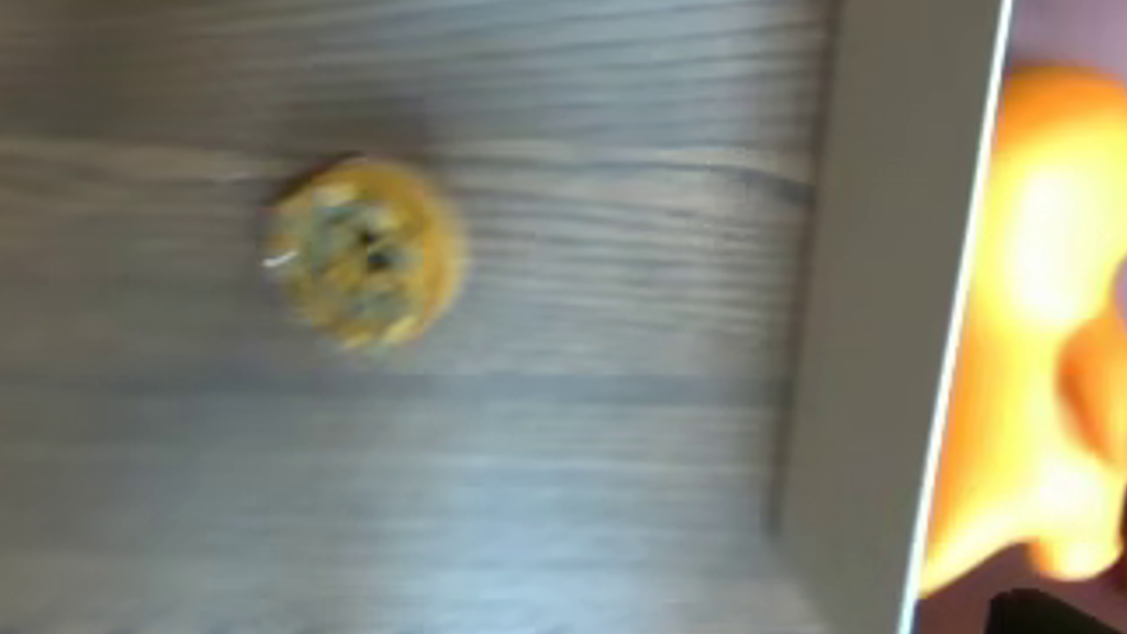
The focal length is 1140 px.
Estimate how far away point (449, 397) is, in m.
0.357
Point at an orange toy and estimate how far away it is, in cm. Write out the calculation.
Pixel: (1048, 446)
Edges: (1033, 565), (1111, 77)
Size in the image = √((1111 - 1033)² + (565 - 77)²) = 494 px
Physical size ≈ 13.5 cm
Distance from the camera = focal length · physical size / size in the image = 1140 · 13.5 / 494 = 31.2 cm
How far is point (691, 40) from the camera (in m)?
0.332
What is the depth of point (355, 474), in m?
0.362
